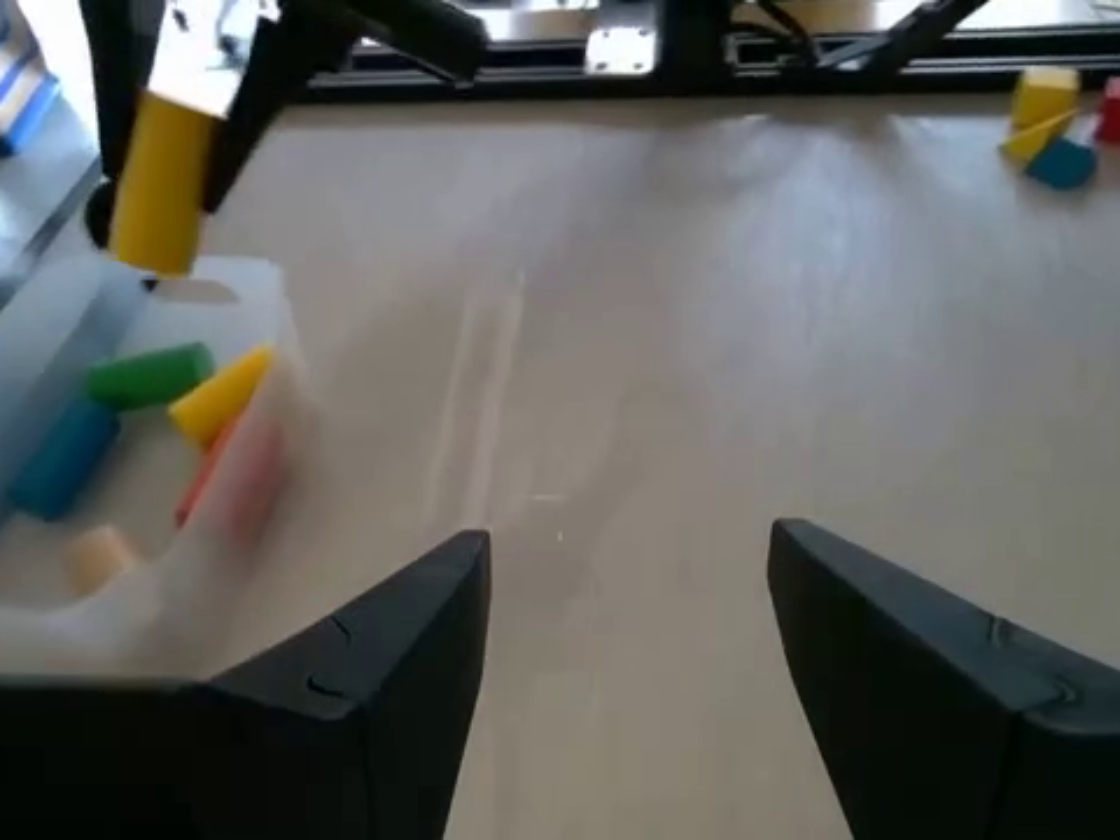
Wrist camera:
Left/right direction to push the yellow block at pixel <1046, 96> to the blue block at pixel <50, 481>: left.
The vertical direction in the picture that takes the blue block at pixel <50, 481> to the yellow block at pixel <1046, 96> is up.
